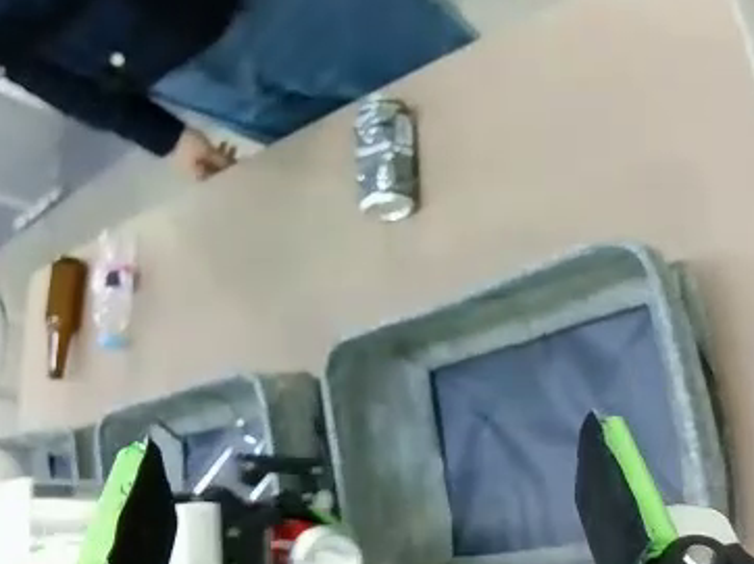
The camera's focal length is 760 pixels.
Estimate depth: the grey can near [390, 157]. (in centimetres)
Roughly 71.3 cm
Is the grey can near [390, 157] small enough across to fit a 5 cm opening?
No
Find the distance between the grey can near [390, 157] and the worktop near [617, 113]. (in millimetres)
Roughly 218 mm
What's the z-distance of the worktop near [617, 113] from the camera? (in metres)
Roughly 0.597 m
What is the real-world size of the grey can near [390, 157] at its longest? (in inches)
Roughly 4.7 in
